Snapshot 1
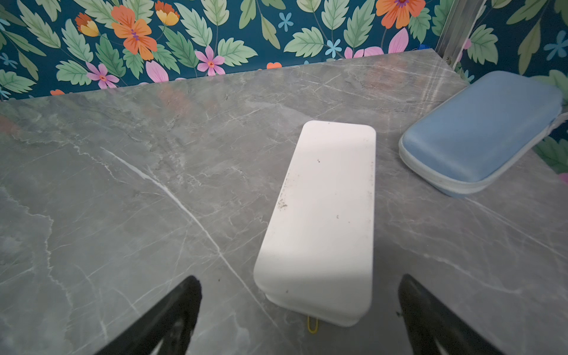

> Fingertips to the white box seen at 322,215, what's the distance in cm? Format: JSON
{"answer_cm": 4.8}
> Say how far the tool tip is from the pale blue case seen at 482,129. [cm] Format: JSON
{"answer_cm": 22.2}
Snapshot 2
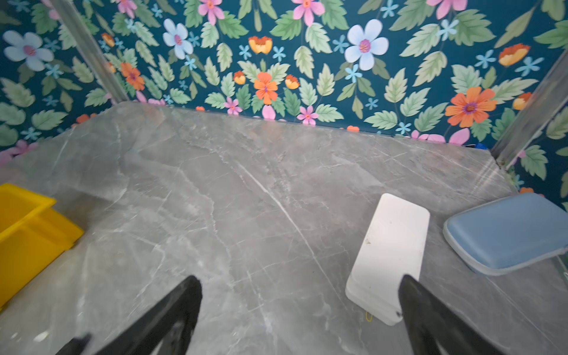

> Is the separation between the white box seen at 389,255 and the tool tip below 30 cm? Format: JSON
{"answer": true}
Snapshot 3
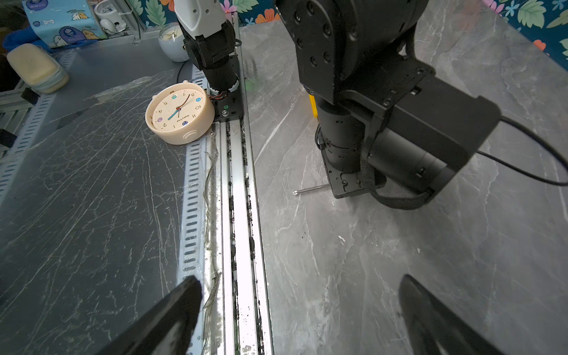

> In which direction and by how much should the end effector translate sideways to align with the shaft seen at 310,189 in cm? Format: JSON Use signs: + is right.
{"right_cm": 3.1}
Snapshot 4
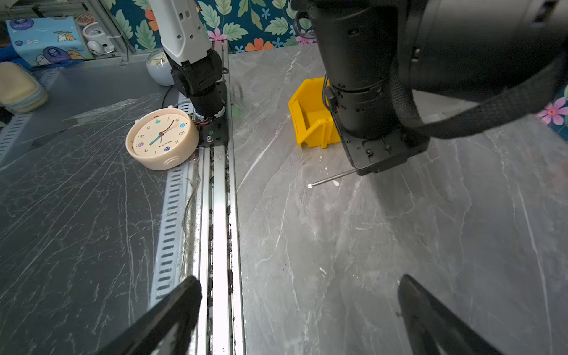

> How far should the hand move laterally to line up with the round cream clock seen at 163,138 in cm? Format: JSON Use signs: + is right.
{"right_cm": -26.2}
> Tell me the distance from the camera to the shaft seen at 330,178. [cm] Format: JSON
{"answer_cm": 39.1}
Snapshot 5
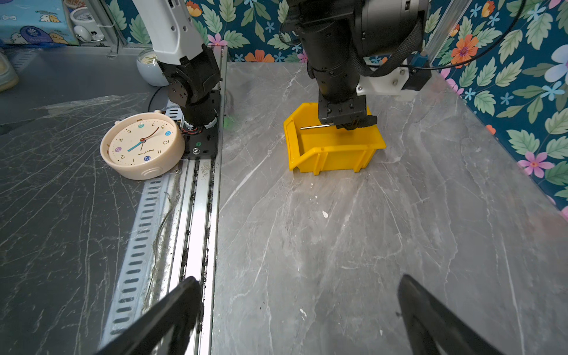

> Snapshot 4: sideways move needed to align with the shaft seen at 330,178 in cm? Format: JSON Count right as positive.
{"right_cm": 7.4}
